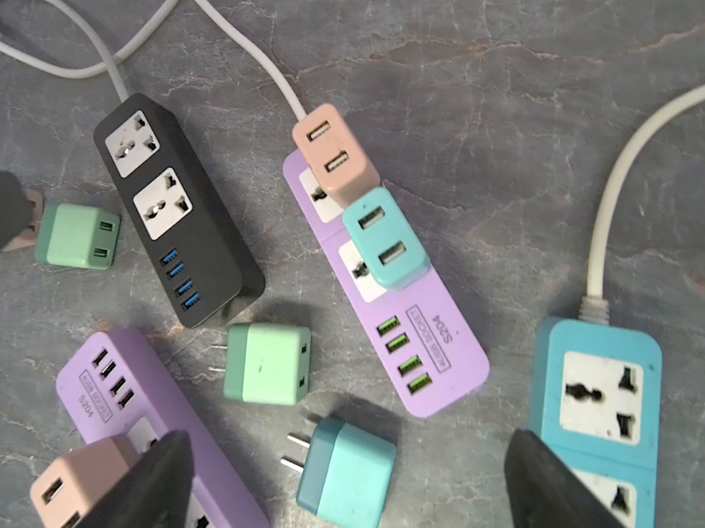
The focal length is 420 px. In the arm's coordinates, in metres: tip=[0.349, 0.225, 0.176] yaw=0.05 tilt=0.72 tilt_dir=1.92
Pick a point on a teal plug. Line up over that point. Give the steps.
Teal plug: at (346, 469)
Where the gripper would land: (404, 376)
Offset right in the picture ≈ -0.032 m
Offset up in the picture ≈ -0.045 m
Picture right, in the arm's axes = (cos(yaw), sin(yaw)) = (cos(0.05), sin(0.05)) = (0.999, 0.050)
Picture up, in the arm's axes = (-sin(yaw), cos(yaw)) = (-0.050, 0.999)
Move = offset right × picture right + offset up × picture up = -0.032 × (0.999, 0.050) + (-0.045) × (-0.050, 0.999) = (-0.030, -0.047) m
Goal = tip + move = (0.349, 0.225) + (-0.030, -0.047) = (0.319, 0.178) m
Distance to move = √((-0.030)² + (-0.047)²) = 0.056 m
Already lined up (within 0.02 m)? 0.056 ≥ 0.02, so no
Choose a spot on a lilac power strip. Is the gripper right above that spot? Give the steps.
Lilac power strip: at (429, 350)
Where the gripper would land: (404, 376)
Offset right in the picture ≈ 0.014 m
Offset up in the picture ≈ 0.013 m
Picture right, in the arm's axes = (cos(yaw), sin(yaw)) = (cos(0.05), sin(0.05)) = (0.999, 0.050)
Picture up, in the arm's axes = (-sin(yaw), cos(yaw)) = (-0.050, 0.999)
Move = offset right × picture right + offset up × picture up = 0.014 × (0.999, 0.050) + 0.013 × (-0.050, 0.999) = (0.013, 0.014) m
Goal = tip + move = (0.349, 0.225) + (0.013, 0.014) = (0.362, 0.239) m
Distance to move = √(0.013² + 0.014²) = 0.019 m
Lined up (within 0.02 m)? 0.019 < 0.02, so yes
